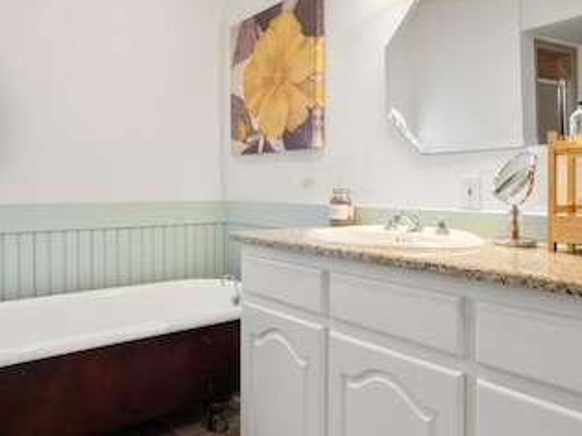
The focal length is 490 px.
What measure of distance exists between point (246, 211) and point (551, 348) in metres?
2.02

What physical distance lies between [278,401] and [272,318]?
0.89 feet

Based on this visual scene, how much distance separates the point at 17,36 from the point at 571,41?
2315 millimetres

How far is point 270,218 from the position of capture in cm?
262

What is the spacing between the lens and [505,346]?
1028 millimetres

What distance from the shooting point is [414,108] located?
6.26ft

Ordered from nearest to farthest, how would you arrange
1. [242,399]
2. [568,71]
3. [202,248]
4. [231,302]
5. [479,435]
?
[479,435] < [568,71] < [242,399] < [231,302] < [202,248]

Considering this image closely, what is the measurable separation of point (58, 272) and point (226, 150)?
115 centimetres

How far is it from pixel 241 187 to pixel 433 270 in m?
1.87

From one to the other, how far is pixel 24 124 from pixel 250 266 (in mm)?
1408

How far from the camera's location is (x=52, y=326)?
2.28 metres

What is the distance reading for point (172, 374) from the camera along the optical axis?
194 cm

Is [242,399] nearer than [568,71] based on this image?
No

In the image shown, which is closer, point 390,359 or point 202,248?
point 390,359

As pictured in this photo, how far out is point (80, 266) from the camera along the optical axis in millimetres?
2516

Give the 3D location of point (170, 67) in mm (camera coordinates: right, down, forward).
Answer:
(-688, -865, 2764)

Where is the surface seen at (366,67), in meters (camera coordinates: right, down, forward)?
(0.33, -0.65, 2.10)

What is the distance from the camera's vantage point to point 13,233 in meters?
2.31

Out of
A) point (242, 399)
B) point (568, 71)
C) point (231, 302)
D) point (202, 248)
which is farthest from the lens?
point (202, 248)

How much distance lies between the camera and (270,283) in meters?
1.66

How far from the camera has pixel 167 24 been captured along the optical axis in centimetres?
273

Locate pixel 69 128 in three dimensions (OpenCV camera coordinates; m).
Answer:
(-1.12, -0.46, 2.45)
